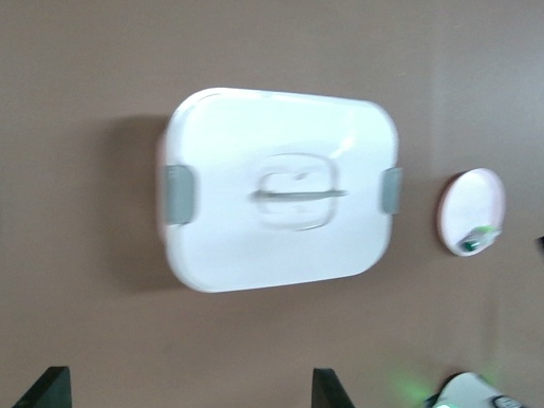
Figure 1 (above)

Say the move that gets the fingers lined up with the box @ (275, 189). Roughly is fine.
For the TCP to aim directly at the box @ (275, 189), the required in-plane correction is 8 centimetres to the right and 9 centimetres up.

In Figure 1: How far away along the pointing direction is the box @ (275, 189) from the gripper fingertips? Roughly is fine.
For the fingertips to be even with the box @ (275, 189), the arm must advance 34 centimetres.

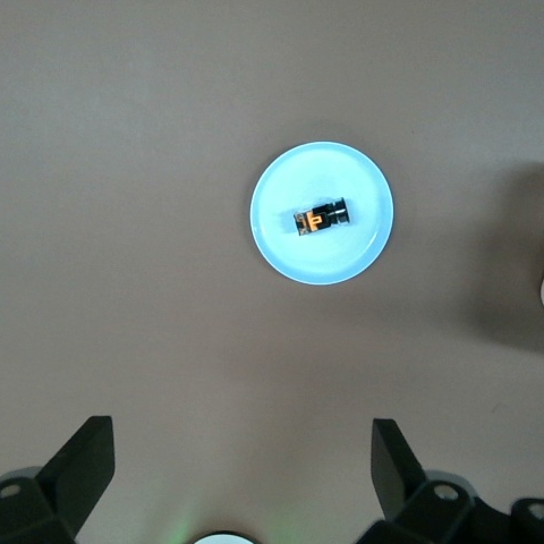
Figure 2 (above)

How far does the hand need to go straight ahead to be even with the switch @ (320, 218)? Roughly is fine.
To be level with the switch @ (320, 218), the gripper must still advance 40 centimetres.

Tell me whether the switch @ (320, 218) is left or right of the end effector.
In the photo, the switch @ (320, 218) is found to the right of the gripper.

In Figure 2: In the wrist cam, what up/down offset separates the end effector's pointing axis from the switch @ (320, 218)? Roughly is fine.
In the eye-in-hand camera, the up/down gap between the gripper's aim and the switch @ (320, 218) is 10 centimetres up.

